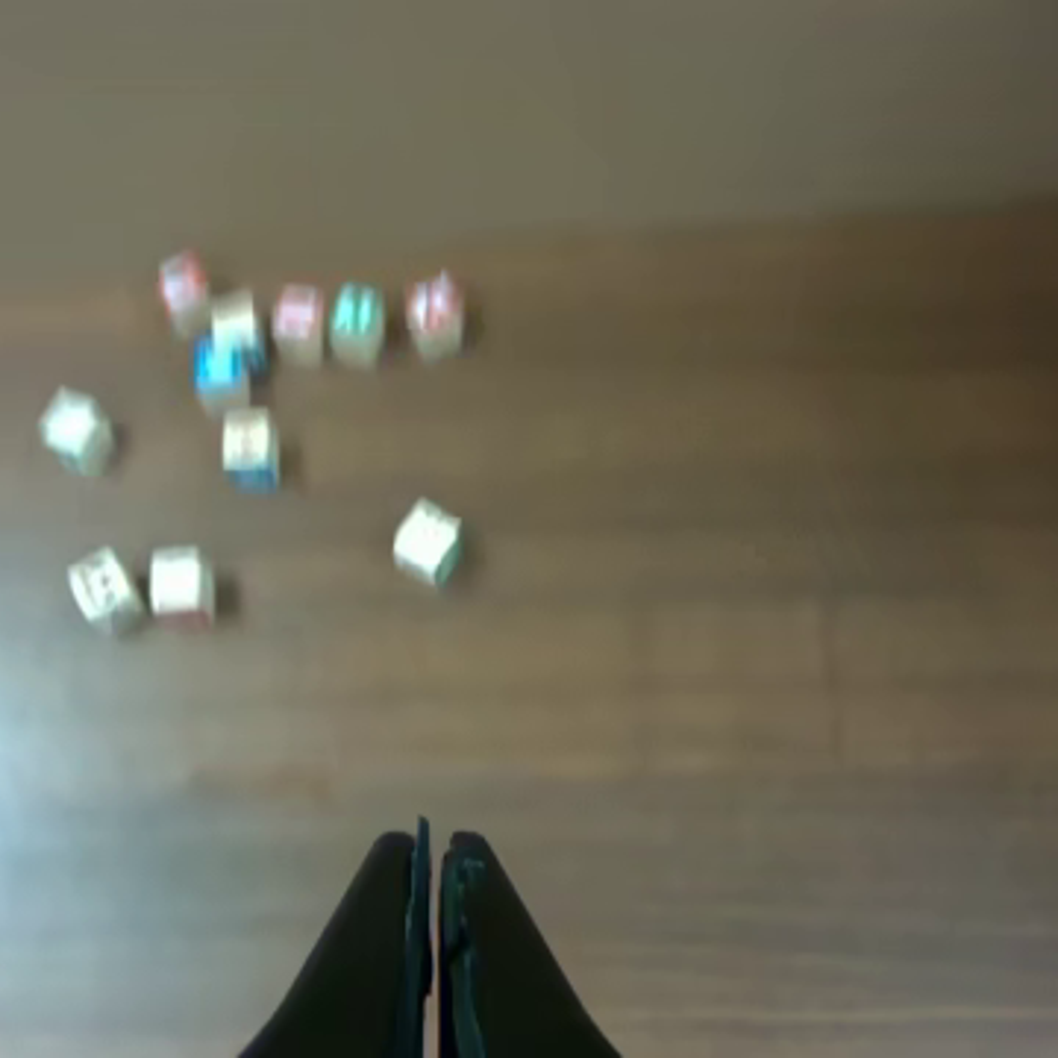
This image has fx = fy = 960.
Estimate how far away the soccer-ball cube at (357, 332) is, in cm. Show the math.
Real span ≈ 5.4 cm
Edges: (357, 286), (357, 365)
Span in the image = 365 - 286 = 79 px
Distance from the camera = focal length × real span / span in the image = 960 × 5.4 / 79 = 65.6 cm
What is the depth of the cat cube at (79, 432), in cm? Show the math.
Real span ≈ 5.1 cm
Edges: (50, 403), (106, 459)
Span in the image = √((106 - 50)² + (459 - 403)²) = 79 px
Distance from the camera = focal length × real span / span in the image = 960 × 5.1 / 79 = 62.0 cm
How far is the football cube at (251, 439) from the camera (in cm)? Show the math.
Real span ≈ 5.1 cm
Edges: (251, 409), (251, 489)
Span in the image = 489 - 409 = 80 px
Distance from the camera = focal length × real span / span in the image = 960 × 5.1 / 80 = 61.2 cm
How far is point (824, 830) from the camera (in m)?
0.506
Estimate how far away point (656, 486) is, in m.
0.604
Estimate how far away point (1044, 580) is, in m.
0.555
